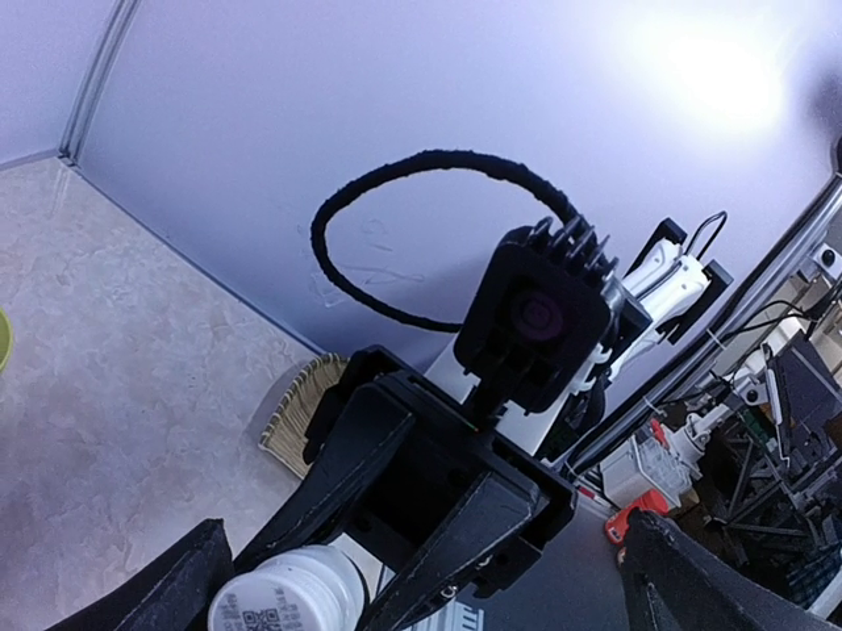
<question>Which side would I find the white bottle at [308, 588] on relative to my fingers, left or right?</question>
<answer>Left</answer>
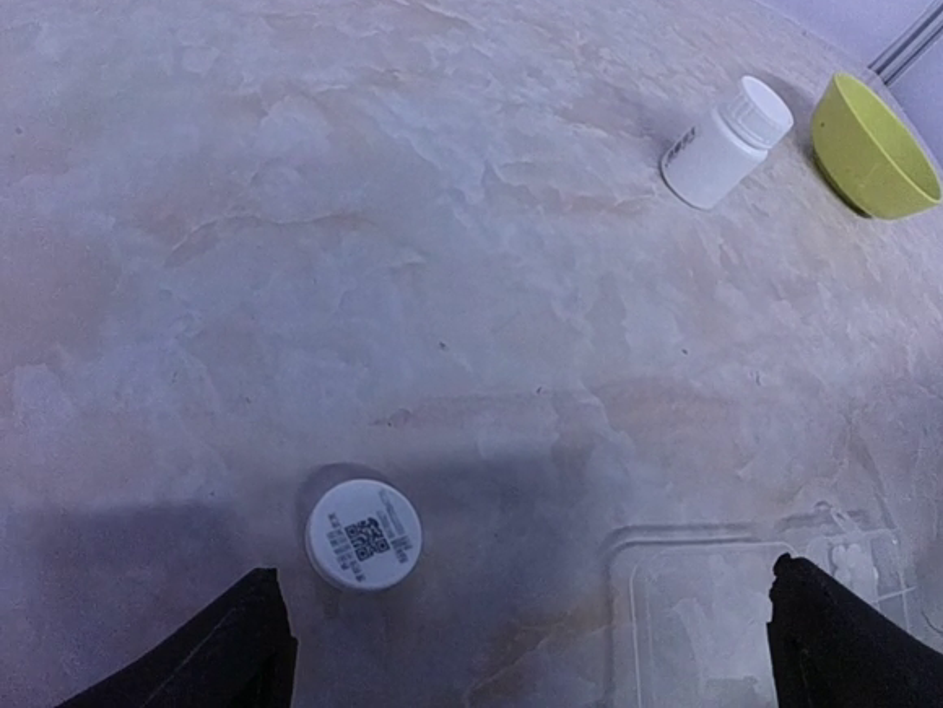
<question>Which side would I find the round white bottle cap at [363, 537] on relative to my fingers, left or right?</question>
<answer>Left</answer>
